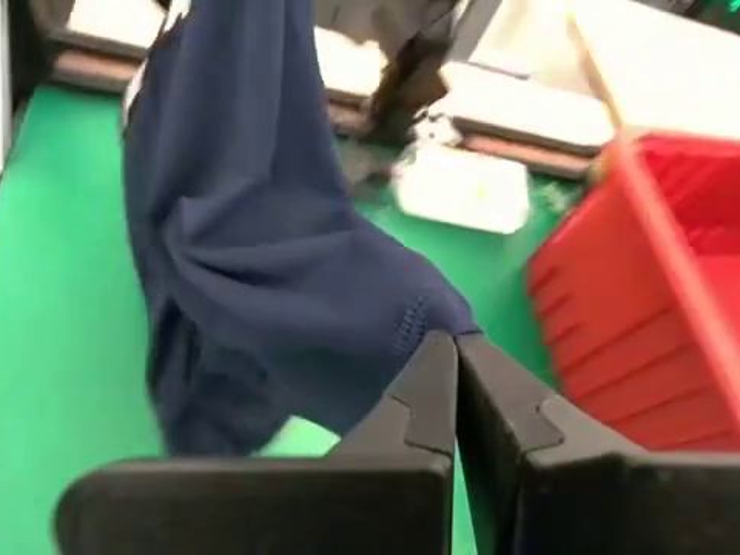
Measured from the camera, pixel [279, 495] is 3.5 centimeters away.
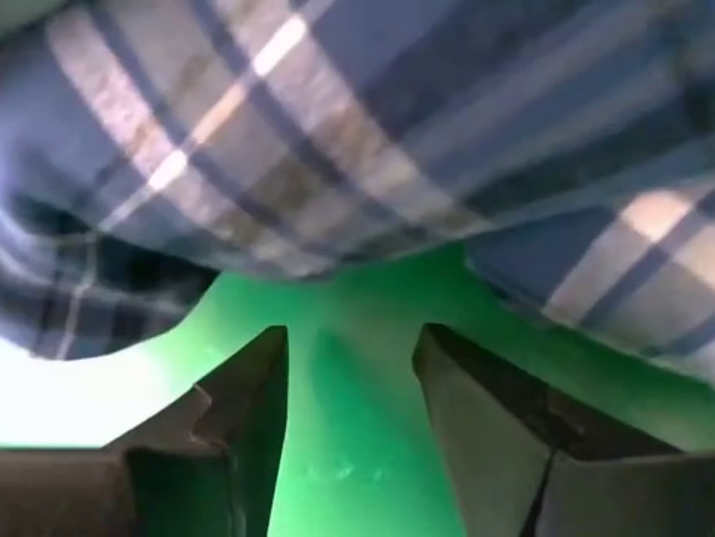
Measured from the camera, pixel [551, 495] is 6.5 centimeters away.
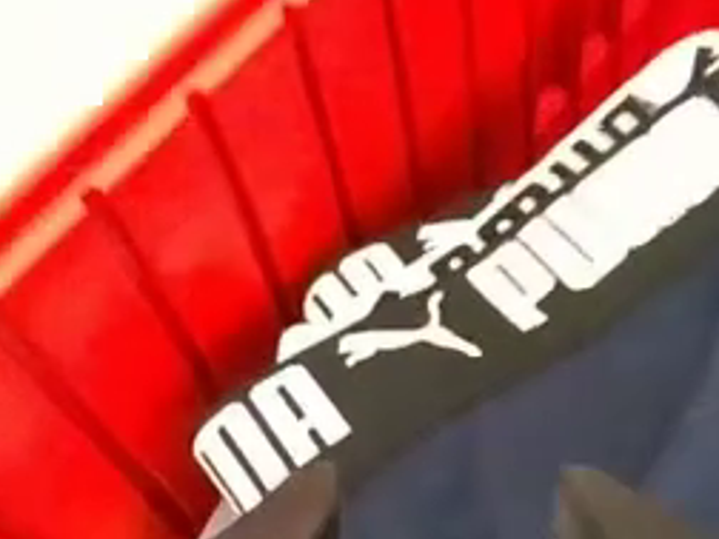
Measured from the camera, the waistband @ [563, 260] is 22.6 centimeters away.
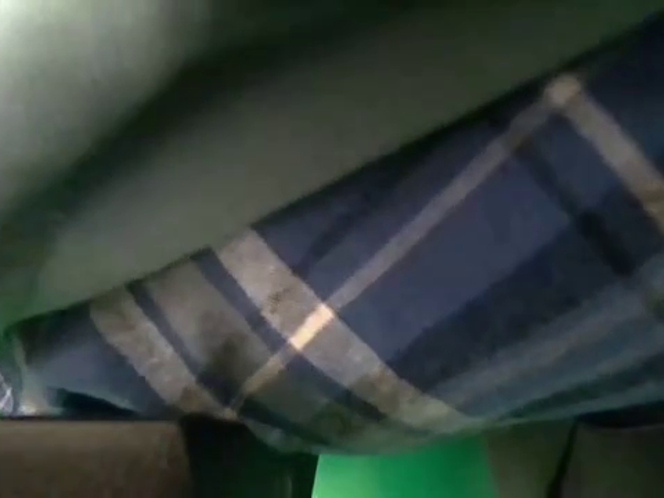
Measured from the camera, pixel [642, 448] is 4.9 centimeters away.
